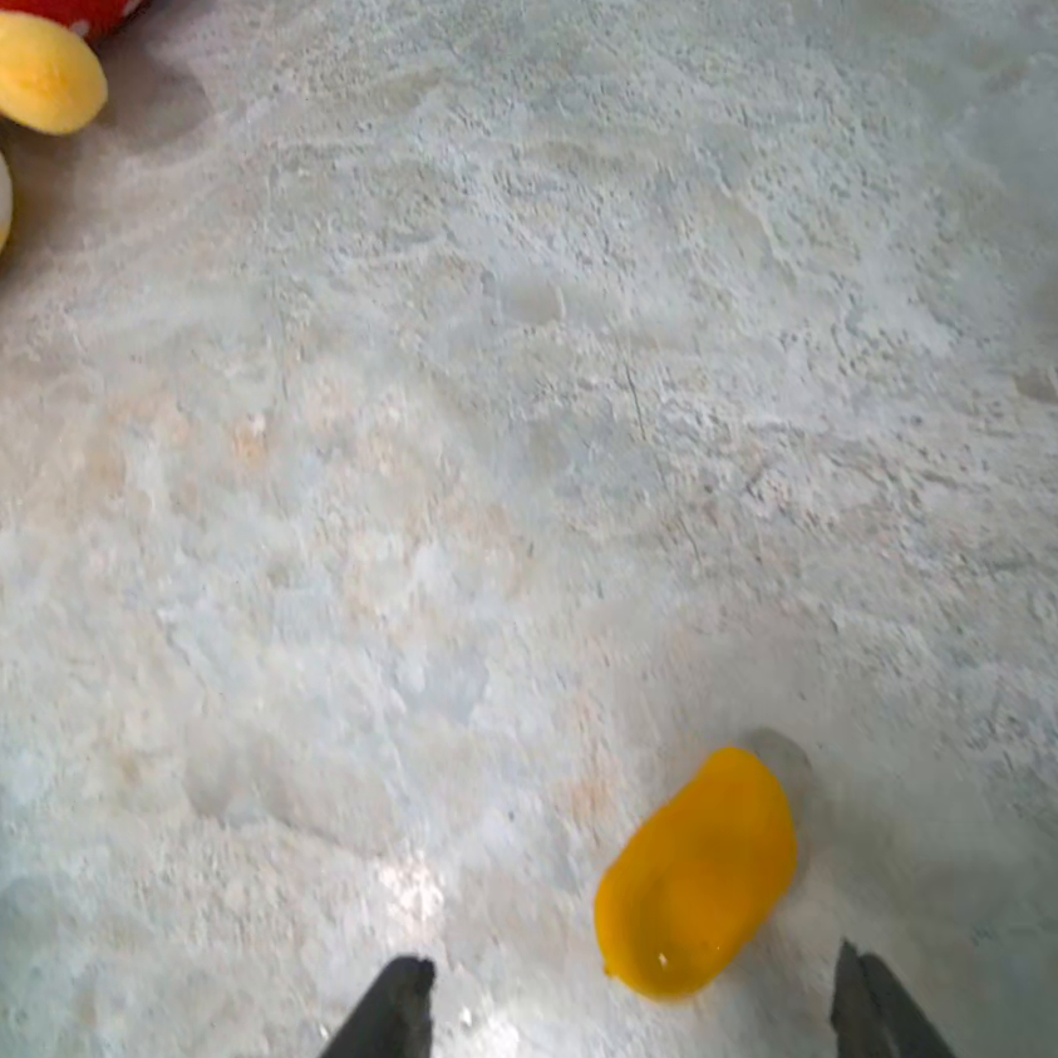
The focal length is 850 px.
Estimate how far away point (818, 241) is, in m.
0.185
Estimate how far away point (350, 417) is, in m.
0.203
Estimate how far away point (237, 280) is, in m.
0.226
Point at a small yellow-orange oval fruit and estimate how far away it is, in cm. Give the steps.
Position in the image: (688, 892)
Edges: (613, 976), (780, 785)
Size in the image = sqrt((780 - 613)**2 + (976 - 785)**2) = 254 px
Actual size ~ 3.9 cm
Distance from the camera = focal length * actual size / size in the image = 850 * 3.9 / 254 = 13.1 cm
